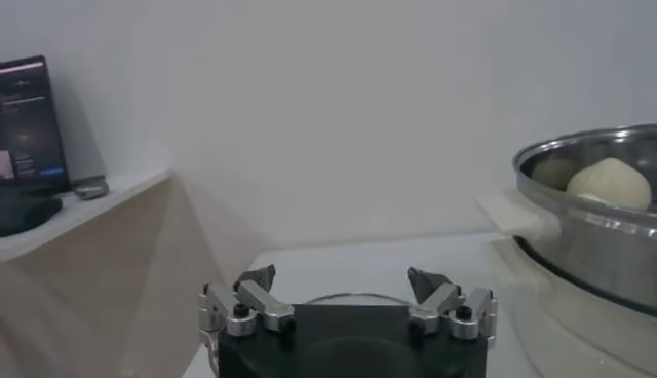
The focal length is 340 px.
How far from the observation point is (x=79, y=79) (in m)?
0.707

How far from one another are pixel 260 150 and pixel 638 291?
1.969ft

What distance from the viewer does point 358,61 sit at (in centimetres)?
61.0

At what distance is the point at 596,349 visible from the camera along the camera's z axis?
10.70 inches

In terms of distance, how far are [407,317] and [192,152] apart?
0.667 m

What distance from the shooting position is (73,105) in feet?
2.384

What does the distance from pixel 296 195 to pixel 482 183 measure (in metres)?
0.369

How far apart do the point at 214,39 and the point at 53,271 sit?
0.758 m

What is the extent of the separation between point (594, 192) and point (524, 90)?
281 mm

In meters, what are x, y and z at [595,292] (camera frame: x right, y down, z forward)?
(0.200, 0.076, 0.251)

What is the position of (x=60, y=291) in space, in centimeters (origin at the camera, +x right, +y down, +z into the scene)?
(-73.2, 27.2, 90.5)

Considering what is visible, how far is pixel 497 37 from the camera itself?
56.6 centimetres

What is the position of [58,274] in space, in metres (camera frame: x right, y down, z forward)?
(-0.724, 0.223, 0.888)

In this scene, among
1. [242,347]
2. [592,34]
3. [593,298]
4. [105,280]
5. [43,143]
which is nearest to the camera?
[242,347]

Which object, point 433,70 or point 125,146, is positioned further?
point 125,146

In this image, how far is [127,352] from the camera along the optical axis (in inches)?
37.00

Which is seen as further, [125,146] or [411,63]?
[125,146]

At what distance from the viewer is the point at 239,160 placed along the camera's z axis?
2.310 ft

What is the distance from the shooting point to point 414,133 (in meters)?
0.633

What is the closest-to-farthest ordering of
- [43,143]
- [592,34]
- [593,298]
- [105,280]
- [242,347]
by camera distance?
1. [242,347]
2. [593,298]
3. [592,34]
4. [43,143]
5. [105,280]

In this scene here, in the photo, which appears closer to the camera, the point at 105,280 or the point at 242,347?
the point at 242,347

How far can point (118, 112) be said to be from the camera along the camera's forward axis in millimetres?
715

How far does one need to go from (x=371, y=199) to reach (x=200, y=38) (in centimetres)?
45.4
